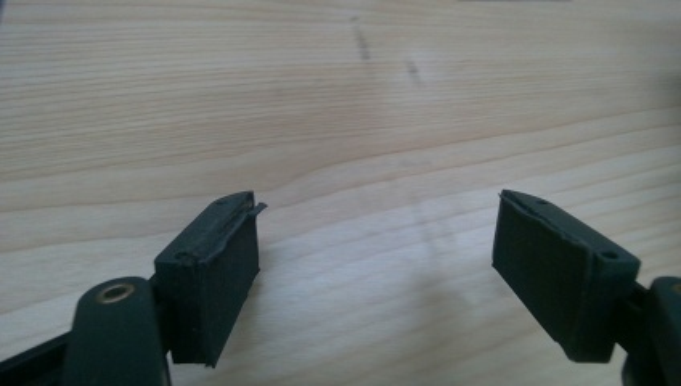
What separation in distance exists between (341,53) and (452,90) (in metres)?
0.060

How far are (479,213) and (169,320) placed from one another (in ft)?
0.408

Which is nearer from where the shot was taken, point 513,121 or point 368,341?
point 368,341

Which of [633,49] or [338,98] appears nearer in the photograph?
[338,98]

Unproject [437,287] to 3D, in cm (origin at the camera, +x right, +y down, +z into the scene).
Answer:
(3.6, 3.5, 12.9)

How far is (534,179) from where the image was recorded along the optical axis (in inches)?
6.39

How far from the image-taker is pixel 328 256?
12.8 cm

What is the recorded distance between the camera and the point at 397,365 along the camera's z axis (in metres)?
0.115

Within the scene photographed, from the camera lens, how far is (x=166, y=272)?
63 millimetres

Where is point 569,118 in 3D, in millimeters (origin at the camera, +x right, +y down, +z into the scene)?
(123, -40, 187)

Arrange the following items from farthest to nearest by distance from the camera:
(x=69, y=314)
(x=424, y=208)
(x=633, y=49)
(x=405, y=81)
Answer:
(x=633, y=49), (x=405, y=81), (x=424, y=208), (x=69, y=314)

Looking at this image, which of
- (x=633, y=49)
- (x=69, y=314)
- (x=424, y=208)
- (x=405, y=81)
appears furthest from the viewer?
(x=633, y=49)

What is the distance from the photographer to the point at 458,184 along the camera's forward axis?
0.153m

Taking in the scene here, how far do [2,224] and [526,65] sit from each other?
0.250 metres

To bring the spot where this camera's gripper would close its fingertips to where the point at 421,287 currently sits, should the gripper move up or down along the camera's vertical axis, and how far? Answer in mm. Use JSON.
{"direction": "down", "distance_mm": 27}

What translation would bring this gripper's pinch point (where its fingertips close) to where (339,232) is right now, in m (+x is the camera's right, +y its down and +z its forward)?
(-0.010, 0.007, 0.019)

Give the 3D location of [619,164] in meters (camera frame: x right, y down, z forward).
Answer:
(0.142, -0.014, 0.177)

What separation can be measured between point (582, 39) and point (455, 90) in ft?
0.384

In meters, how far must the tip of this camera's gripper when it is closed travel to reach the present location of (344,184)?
0.032

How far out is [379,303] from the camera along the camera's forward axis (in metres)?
0.123

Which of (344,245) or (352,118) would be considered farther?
(352,118)

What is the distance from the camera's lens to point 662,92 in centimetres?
21.2

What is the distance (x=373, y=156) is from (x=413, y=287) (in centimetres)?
5.7

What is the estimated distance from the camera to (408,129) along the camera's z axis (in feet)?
0.534

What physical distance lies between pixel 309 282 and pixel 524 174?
0.369ft

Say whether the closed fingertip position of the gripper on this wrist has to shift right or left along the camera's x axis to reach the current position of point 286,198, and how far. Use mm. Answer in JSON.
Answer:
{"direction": "left", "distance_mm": 31}

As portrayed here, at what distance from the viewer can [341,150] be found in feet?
0.492
